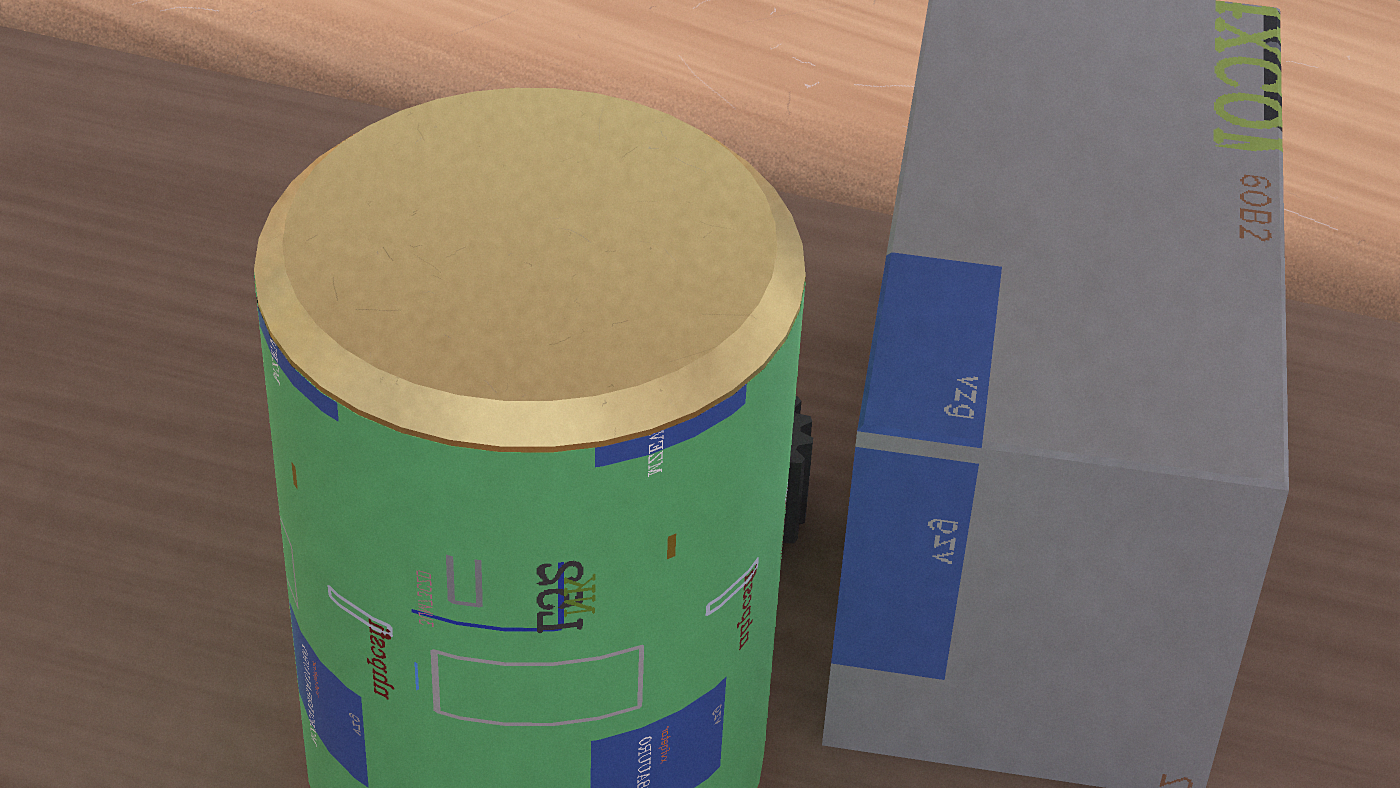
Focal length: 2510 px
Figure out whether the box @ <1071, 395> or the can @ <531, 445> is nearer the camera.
can
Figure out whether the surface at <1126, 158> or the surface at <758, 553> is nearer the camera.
surface at <758, 553>
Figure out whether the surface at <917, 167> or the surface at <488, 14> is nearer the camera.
surface at <917, 167>
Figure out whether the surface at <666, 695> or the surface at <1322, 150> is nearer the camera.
surface at <666, 695>
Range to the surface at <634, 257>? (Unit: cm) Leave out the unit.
33.3
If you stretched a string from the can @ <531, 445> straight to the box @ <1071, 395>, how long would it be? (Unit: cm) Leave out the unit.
9.6
